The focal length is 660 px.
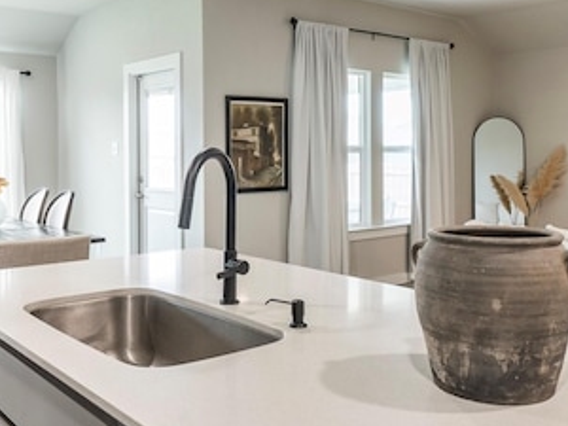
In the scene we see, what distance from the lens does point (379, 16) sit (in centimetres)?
586

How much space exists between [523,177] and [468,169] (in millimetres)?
609

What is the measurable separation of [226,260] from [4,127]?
224 inches

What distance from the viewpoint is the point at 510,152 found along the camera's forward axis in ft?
22.7

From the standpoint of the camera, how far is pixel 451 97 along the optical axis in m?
6.60

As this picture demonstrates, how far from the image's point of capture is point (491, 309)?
1055 millimetres

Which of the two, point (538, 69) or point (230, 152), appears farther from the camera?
point (538, 69)

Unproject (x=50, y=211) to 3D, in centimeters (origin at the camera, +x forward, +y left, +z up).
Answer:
(527, 185, 3)

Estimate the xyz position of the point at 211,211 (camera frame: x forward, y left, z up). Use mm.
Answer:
(4834, 530, 25)

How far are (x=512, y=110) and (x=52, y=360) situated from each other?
21.6 ft

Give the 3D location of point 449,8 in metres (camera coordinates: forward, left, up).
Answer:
(6.12, -1.60, 1.97)

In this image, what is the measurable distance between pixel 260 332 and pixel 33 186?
19.9 ft

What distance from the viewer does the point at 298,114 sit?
5.21 metres

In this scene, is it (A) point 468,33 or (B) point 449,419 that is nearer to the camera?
(B) point 449,419

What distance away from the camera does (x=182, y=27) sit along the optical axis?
194 inches

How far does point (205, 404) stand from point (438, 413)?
0.39 metres

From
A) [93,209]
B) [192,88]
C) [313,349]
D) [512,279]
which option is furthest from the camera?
[93,209]

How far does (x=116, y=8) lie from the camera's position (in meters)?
5.82

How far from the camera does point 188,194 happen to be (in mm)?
1707

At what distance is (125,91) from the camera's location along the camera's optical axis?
5671 mm

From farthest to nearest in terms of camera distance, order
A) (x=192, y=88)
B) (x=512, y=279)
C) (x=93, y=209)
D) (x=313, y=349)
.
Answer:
(x=93, y=209), (x=192, y=88), (x=313, y=349), (x=512, y=279)

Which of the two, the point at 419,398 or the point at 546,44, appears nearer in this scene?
the point at 419,398

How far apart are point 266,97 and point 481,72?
3.07 metres
